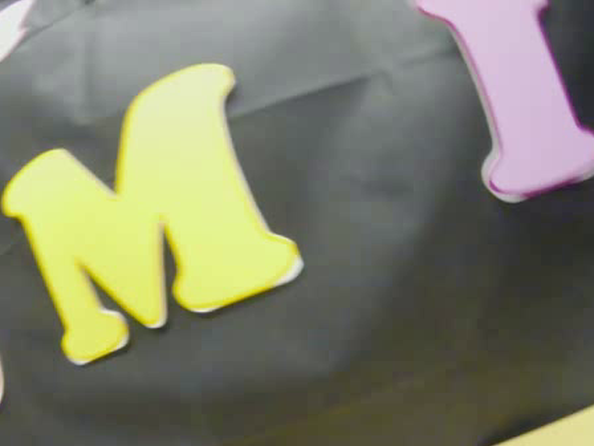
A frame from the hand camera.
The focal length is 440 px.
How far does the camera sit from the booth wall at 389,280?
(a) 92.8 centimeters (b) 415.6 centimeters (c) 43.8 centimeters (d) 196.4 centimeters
(c) 43.8 centimeters
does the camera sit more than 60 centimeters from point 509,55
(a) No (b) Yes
(a) No
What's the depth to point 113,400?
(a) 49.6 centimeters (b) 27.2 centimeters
(a) 49.6 centimeters
